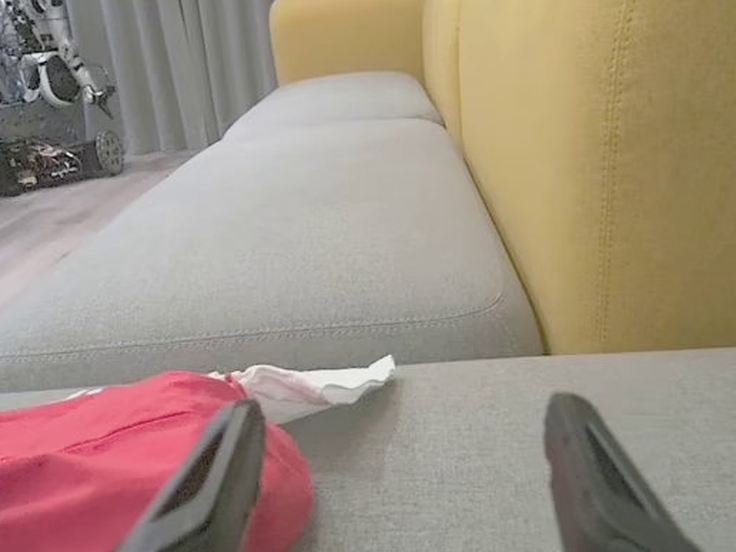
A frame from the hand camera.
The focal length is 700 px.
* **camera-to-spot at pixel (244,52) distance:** 371 centimeters
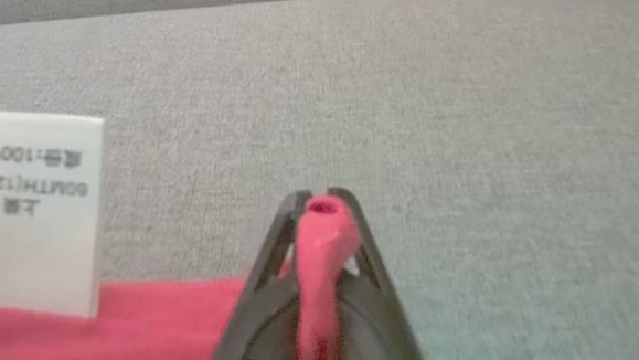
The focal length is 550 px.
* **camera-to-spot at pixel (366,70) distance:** 24 centimeters
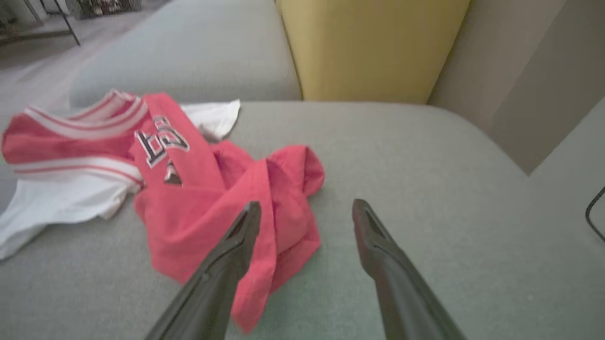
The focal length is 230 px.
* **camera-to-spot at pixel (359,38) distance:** 45 centimeters
